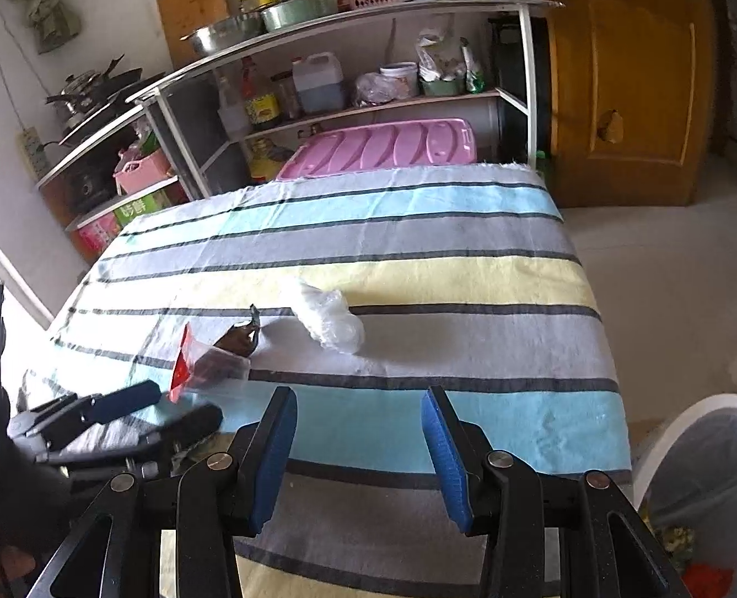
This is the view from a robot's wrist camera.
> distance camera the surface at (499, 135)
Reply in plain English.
114.3 centimetres.
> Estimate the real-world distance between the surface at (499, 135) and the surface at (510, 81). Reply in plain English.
Looks like 27.7 centimetres.
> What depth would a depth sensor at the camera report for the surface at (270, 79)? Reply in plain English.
The depth is 97.2 centimetres.
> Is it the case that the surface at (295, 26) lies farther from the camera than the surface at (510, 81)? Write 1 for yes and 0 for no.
0
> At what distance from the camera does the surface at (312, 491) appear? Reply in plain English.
The camera is 14.2 centimetres from the surface at (312, 491).
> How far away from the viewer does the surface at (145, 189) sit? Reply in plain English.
Roughly 88.3 centimetres from the viewpoint.
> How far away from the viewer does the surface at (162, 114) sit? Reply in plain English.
73.5 centimetres from the camera.
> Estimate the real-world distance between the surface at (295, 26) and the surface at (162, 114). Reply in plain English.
The distance is about 45.5 centimetres.
